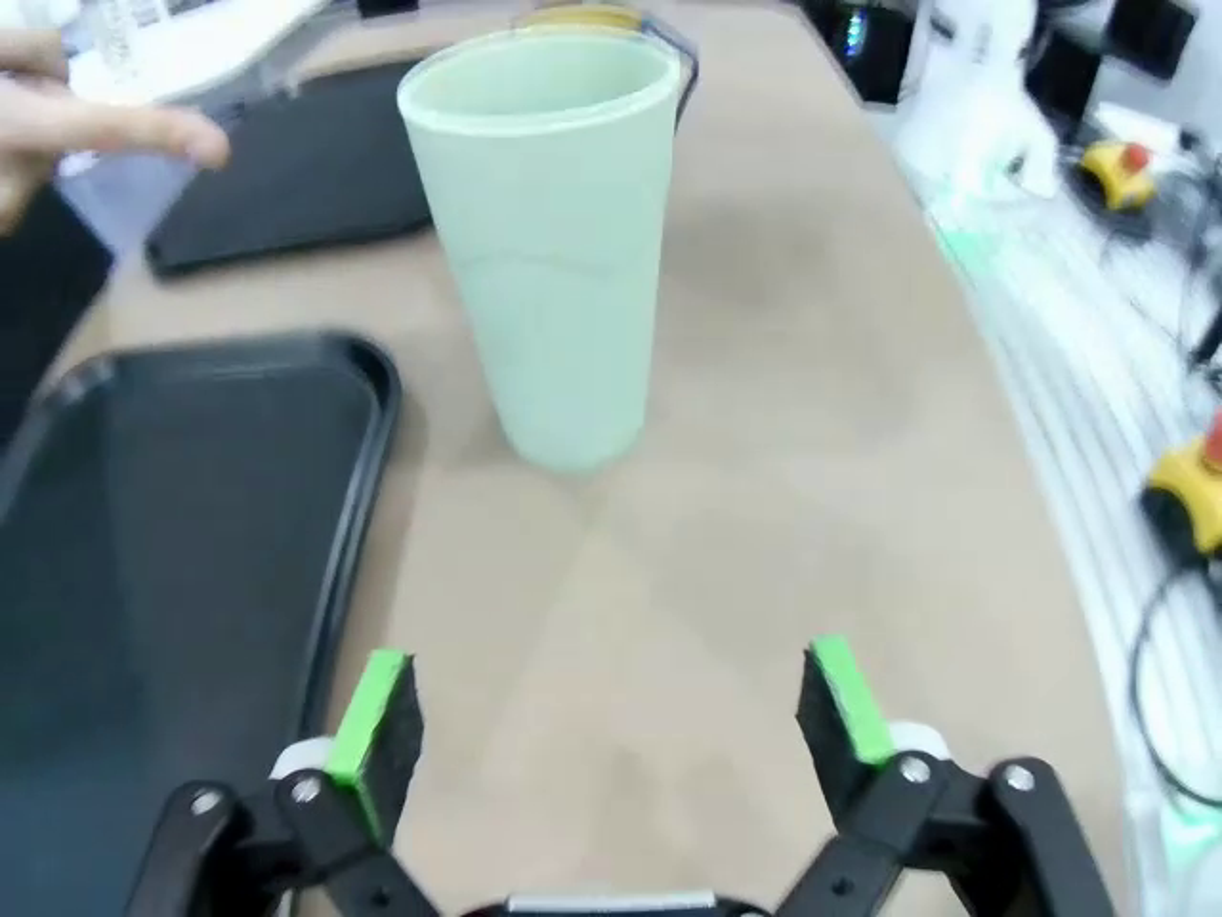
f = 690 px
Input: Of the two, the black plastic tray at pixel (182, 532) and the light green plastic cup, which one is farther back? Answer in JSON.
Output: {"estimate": "black plastic tray"}
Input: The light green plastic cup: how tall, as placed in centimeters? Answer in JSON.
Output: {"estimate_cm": 16.0}
